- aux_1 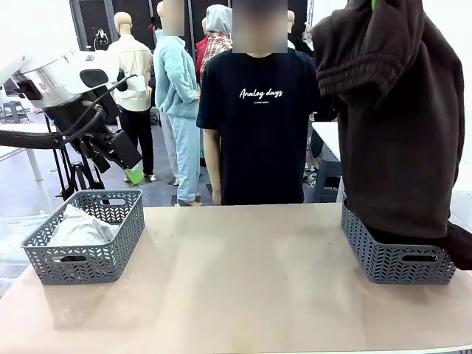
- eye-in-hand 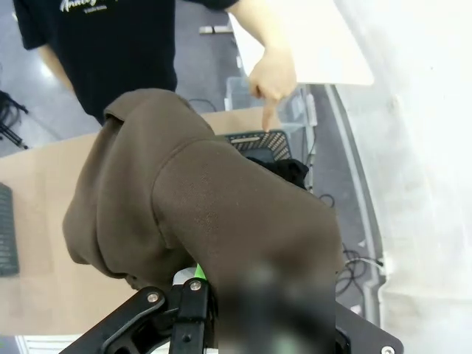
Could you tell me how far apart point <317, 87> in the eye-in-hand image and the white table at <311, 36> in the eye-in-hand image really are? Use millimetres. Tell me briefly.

Around 1109mm.

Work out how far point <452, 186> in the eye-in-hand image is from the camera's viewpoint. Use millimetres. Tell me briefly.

Looks like 1092mm.

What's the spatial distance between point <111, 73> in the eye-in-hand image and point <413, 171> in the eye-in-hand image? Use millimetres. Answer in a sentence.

I'd say 1609mm.

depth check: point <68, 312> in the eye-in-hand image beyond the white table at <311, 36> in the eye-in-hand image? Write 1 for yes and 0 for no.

0

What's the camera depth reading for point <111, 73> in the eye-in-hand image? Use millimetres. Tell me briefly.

650mm.

